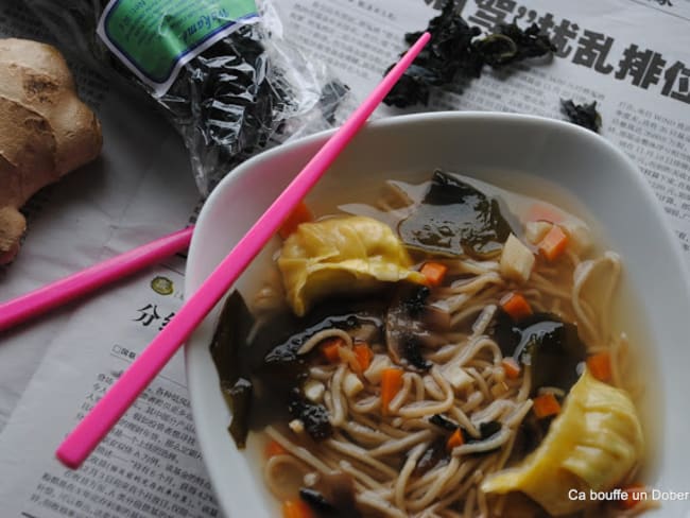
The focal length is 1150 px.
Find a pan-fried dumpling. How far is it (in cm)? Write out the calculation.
Position in the image: (341, 259)
Edges: (280, 269), (404, 249)
Apparent span = sqrt((404 - 280)^2 + (269 - 249)^2) = 126 px
Real span ≈ 4.7 cm
Distance = focal length * real span / apparent span = 1150 * 4.7 / 126 = 42.9 cm
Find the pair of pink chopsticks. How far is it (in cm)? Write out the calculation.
Position in the image: (207, 291)
Edges: (57, 456), (427, 33)
Apparent span = sqrt((427 - 57)^2 + (456 - 33)^2) = 562 px
Real span ≈ 19.6 cm
Distance = focal length * real span / apparent span = 1150 * 19.6 / 562 = 40.1 cm
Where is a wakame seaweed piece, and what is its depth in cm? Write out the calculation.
Position in the image: (233, 363)
Edges: (230, 293), (238, 447)
Apparent span = sqrt((238 - 230)^2 + (447 - 293)^2) = 154 px
Real span ≈ 5.6 cm
Distance = focal length * real span / apparent span = 1150 * 5.6 / 154 = 41.8 cm
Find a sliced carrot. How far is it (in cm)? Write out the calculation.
Position in the image: (390, 386)
Edges: (383, 414), (394, 367)
Apparent span = sqrt((394 - 383)^2 + (414 - 367)^2) = 48 px
Real span ≈ 1.8 cm
Distance = focal length * real span / apparent span = 1150 * 1.8 / 48 = 43.1 cm
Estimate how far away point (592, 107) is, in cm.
49.0
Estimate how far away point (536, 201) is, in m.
0.46
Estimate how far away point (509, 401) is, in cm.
43.2
